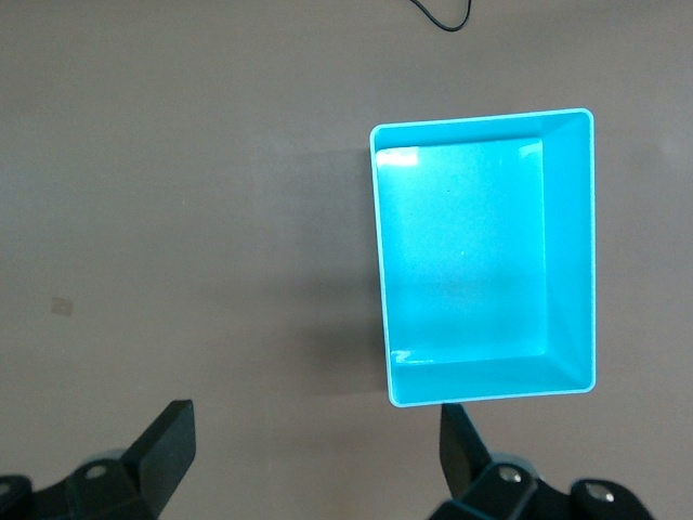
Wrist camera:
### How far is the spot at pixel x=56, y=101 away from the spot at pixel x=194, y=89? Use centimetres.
About 18.4 centimetres apart.

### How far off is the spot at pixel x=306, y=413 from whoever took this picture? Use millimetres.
Roughly 589 millimetres.

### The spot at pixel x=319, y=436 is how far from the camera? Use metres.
Its depth is about 0.593 metres.

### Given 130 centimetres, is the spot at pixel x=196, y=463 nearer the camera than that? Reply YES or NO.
YES

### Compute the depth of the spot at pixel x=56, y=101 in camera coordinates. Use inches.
21.6 inches.

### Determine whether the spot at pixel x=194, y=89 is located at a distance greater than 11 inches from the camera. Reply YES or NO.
YES

